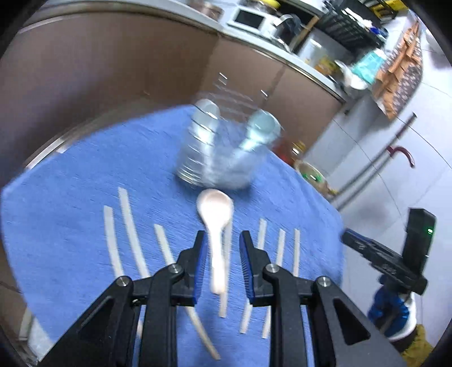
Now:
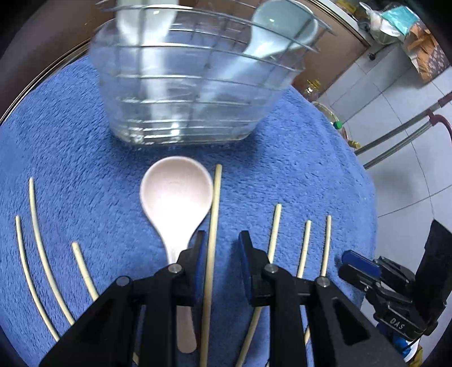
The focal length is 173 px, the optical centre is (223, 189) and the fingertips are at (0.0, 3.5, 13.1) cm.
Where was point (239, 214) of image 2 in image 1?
[243, 222]
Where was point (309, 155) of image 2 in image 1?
[283, 197]
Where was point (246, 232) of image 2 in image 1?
[247, 232]
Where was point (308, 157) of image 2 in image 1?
[282, 198]
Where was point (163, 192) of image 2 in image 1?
[207, 207]
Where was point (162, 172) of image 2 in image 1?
[207, 196]
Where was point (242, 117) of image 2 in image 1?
[243, 175]
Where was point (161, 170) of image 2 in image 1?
[207, 195]
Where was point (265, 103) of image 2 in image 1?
[254, 168]
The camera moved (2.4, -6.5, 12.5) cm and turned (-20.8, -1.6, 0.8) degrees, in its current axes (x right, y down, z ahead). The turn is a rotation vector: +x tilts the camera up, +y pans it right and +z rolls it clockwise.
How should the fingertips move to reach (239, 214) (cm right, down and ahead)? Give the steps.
Same point in image 1: (243, 222)
Lens distortion: small
Without the rotation = (243, 222) rotated by (20.8, 1.6, -0.8) degrees = (248, 158)
Parallax in y = 158 - 214 = -56 px
Pixels from centre = 158 - 189 = -31 px
Depth = (focal length × move down - pixels from centre × move ahead) / parallax = (173 × (-6.5) - (-31) × 12.5) / (-56) = (-1124.5 - (-387.5)) / (-56) = -737 / (-56) = 13.2 cm
Right of the camera = (x - centre x) × depth / focal length = (239 - 223) × 13.2 / 173 = 1.2 cm
Down from the camera = (y - centre y) × depth / focal length = (214 - 189) × 13.2 / 173 = 1.9 cm
From the fingertips = (right, down, depth) - fingertips = (1.2, 1.9, 13.2) - (0.0, 3.5, 13.1) = (1.2, -1.6, 0.1) cm
Between the fingers? maybe
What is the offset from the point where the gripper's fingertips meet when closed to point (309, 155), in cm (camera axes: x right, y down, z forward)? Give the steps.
Same point in image 1: (283, 197)
Lens distortion: too large to triangulate
Estimated depth ≈ 19.4 cm
Right of the camera ≈ 10.7 cm
Down from the camera ≈ -4.2 cm
From the fingertips = (right, down, depth) - fingertips = (10.7, -4.2, 19.4) - (0.0, 3.5, 13.1) = (10.7, -7.7, 6.3) cm
Between the fingers? no
